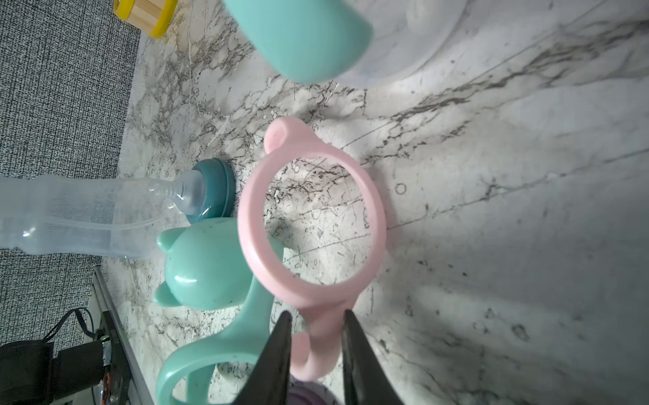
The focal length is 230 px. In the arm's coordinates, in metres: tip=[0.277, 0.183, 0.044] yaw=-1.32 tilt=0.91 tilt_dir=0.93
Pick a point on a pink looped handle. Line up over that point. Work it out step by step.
Pink looped handle: pixel (321, 302)
Going straight down, the gripper lands at: (317, 325)
Offset right in the picture ≈ 0.010 m
Offset up in the picture ≈ 0.012 m
Picture right, in the arm's axes = (cos(yaw), sin(yaw)) = (cos(-1.32), sin(-1.32)) = (0.248, -0.969)
Picture up, in the arm's axes = (-sin(yaw), cos(yaw)) = (0.969, 0.248)
Move = offset right × picture right + offset up × picture up = 0.010 × (0.248, -0.969) + 0.012 × (0.969, 0.248) = (0.014, -0.007) m
Goal = tip + move = (0.277, 0.183) + (0.014, -0.007) = (0.291, 0.176) m
Distance to move = √(0.014² + (-0.007)²) = 0.016 m
Lined up before moving (within 0.02 m)? 0.016 < 0.02, so yes
